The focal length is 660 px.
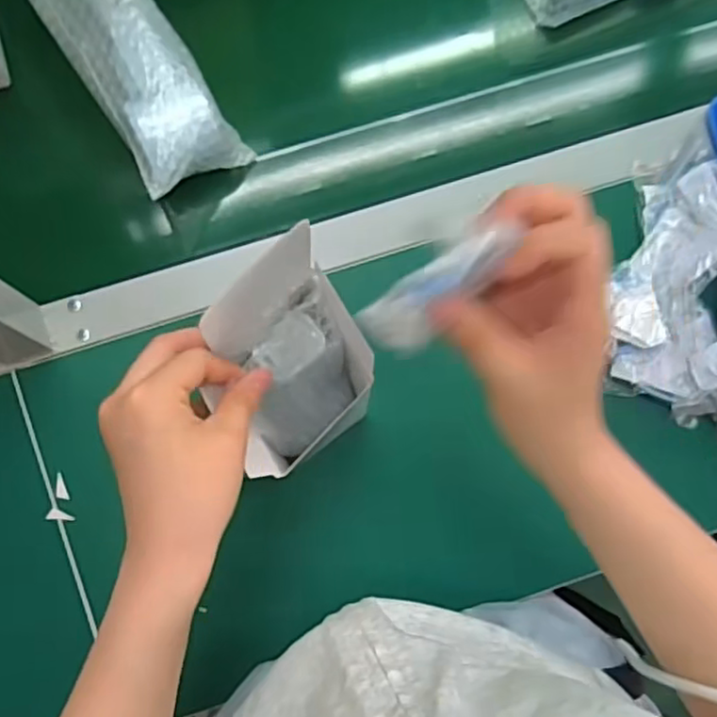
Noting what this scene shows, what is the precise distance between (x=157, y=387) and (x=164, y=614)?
10.3 centimetres

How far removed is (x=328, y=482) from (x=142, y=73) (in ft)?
1.077

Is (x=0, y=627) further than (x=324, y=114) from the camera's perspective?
No

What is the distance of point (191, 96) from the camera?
1.674ft

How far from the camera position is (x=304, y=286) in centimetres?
35.3

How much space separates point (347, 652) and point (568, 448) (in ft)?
0.474

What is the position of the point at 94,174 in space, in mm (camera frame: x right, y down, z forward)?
(-272, -181, 710)

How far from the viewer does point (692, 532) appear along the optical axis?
0.327m

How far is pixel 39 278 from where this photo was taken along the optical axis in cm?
71.5

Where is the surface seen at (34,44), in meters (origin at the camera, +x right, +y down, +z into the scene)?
(-0.296, -0.278, 0.646)

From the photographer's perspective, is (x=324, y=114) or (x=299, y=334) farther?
(x=324, y=114)

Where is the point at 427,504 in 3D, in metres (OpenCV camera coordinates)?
(0.055, 0.121, 0.524)

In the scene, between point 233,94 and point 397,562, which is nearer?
point 397,562

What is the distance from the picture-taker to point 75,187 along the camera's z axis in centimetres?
70.8

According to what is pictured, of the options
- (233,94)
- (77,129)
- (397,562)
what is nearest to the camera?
(397,562)

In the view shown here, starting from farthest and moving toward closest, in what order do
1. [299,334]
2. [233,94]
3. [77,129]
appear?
[233,94] → [77,129] → [299,334]

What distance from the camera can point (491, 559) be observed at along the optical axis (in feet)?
1.678

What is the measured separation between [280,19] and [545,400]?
84.5 cm

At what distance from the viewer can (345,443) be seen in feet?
1.729

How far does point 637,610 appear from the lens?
33.6 cm

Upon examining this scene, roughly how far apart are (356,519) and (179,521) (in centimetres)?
24.9

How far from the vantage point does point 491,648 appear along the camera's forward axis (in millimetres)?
363

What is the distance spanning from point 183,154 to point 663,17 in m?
0.462
